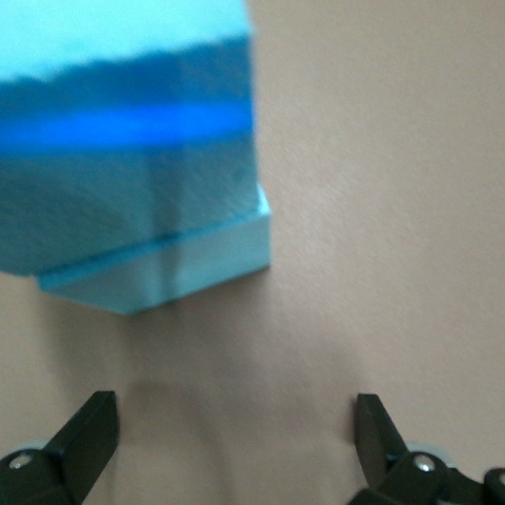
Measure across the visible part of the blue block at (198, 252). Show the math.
Real span: about 5.9 cm
Endpoints: (73, 301), (269, 226)
Apparent span = sqrt((269 - 73)^2 + (301 - 226)^2) = 210 px
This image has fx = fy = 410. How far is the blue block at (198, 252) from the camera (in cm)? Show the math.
Distance from the camera = focal length * real span / apparent span = 410 * 5.9 / 210 = 11.5 cm
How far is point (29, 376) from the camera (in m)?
0.15
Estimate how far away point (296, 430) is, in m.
0.15
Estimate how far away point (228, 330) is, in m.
0.16
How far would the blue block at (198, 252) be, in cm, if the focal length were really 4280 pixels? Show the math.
Distance from the camera = focal length * real span / apparent span = 4280 * 5.9 / 210 = 120.2 cm
